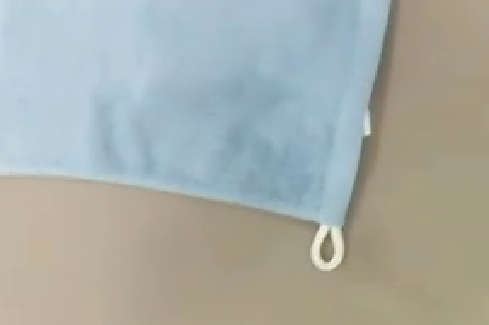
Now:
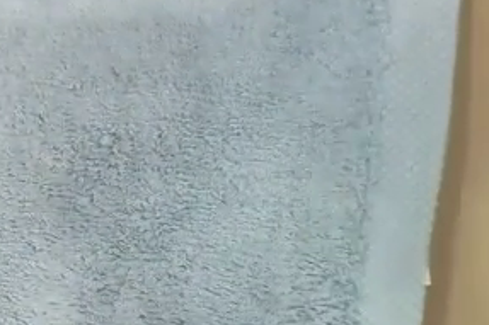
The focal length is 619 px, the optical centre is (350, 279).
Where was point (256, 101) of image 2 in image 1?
[305, 58]
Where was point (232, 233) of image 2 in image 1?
[291, 108]
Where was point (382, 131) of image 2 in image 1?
[353, 70]
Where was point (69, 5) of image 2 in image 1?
[235, 18]
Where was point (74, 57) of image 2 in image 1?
[236, 38]
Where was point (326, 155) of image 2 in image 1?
[330, 79]
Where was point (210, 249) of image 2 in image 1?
[282, 114]
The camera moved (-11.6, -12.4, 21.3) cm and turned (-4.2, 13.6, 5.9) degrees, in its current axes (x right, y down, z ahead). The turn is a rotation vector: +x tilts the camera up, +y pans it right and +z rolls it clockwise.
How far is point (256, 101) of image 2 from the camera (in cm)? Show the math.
In image 1: (305, 58)
Lens distortion: too large to triangulate
Estimated depth: about 16.1 cm
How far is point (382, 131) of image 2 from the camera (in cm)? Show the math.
In image 1: (353, 70)
Lens distortion: too large to triangulate
Estimated depth: about 16.4 cm
